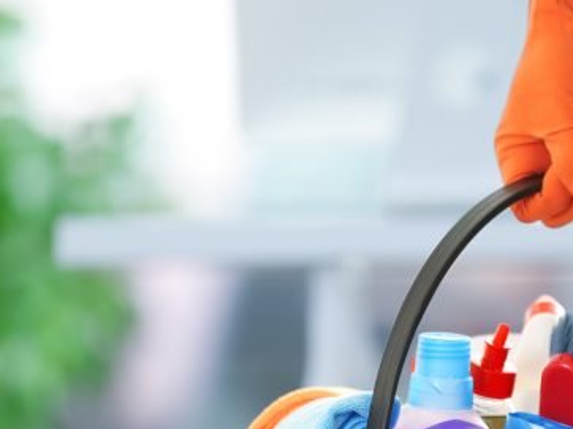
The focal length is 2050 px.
> The orange cloth near 274,418 from the white bottle near 534,352, distance? Roughly is fine. Reply in plain English.
The 3D distance between the orange cloth near 274,418 and the white bottle near 534,352 comes to 0.2 meters.
> What's the distance to the orange cloth near 274,418 from the camera position? Roughly is fine. Reply in plain English.
Along the camera's viewing axis, the orange cloth near 274,418 is 1.6 meters out.
